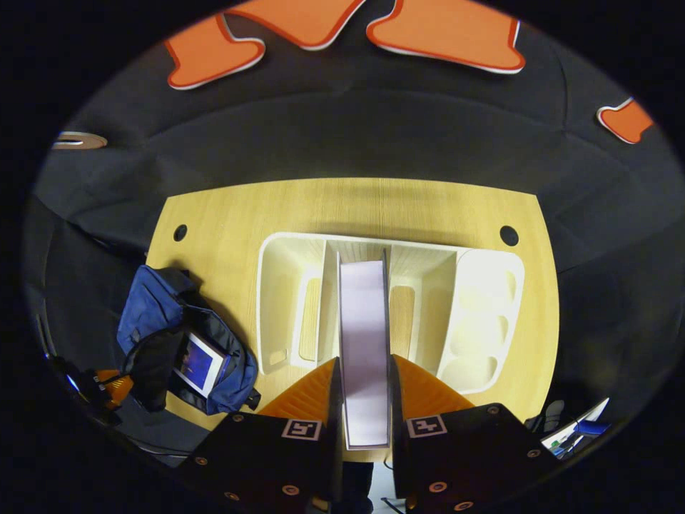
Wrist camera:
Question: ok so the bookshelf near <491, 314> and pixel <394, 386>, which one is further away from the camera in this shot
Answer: The bookshelf near <491, 314>

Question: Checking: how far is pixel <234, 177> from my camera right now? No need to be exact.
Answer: 46 centimetres

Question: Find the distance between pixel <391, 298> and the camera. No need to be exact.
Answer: 41 centimetres

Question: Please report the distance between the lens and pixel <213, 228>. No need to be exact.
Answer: 51 centimetres

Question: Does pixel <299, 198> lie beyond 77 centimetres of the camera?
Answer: No

